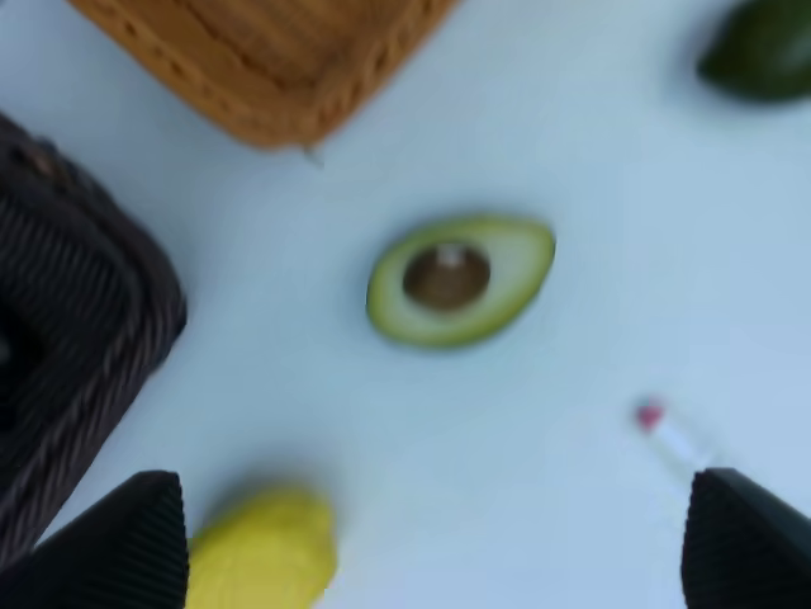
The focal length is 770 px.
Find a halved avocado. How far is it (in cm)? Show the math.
Pixel: (459, 281)
Edges: (370, 281), (542, 281)
Apparent span = 542 - 370 = 172 px
Actual span ~ 8.0 cm
Depth = focal length * actual span / apparent span = 770 * 8.0 / 172 = 35.8 cm
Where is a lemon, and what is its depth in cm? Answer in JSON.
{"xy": [260, 552], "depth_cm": 33.4}
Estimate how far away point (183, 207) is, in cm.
39.0
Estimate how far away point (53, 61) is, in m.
0.394
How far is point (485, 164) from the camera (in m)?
0.382
